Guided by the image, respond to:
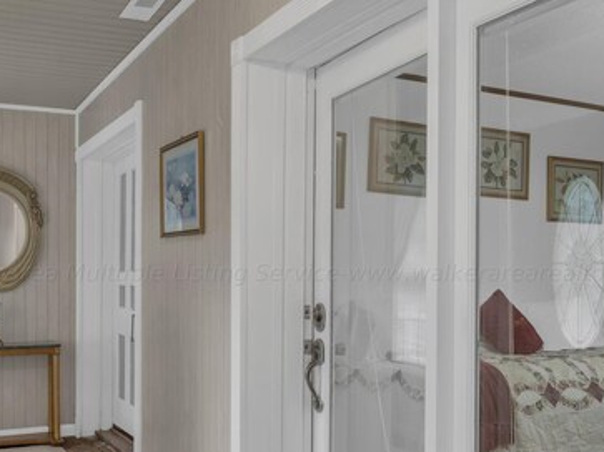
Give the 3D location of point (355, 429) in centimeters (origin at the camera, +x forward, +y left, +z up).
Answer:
(267, -19, -75)

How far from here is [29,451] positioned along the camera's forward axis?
16.1 ft

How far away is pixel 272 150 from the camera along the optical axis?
9.46 ft

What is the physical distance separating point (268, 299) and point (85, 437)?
321cm

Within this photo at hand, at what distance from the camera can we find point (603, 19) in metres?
1.75

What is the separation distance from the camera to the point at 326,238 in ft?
9.42

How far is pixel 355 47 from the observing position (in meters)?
2.70

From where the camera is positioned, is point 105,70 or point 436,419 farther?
point 105,70

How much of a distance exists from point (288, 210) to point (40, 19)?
173cm

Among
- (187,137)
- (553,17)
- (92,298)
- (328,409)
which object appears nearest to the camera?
(553,17)

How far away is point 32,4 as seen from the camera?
3438mm

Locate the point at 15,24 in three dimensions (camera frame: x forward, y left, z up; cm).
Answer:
(369, 145, 102)

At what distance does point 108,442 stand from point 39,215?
5.82 feet

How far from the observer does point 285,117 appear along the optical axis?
293cm

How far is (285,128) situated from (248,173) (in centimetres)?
25

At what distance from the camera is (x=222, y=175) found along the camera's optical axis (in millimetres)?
3089

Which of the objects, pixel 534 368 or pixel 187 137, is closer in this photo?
pixel 534 368

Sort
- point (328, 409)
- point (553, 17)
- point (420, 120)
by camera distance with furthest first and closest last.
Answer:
1. point (328, 409)
2. point (420, 120)
3. point (553, 17)

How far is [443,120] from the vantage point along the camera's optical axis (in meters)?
2.13

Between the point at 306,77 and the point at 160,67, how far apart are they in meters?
1.19

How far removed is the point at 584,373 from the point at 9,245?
15.1 ft

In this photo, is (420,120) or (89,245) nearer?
(420,120)

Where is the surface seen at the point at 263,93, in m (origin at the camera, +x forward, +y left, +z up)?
(2.89, 0.15, 0.51)
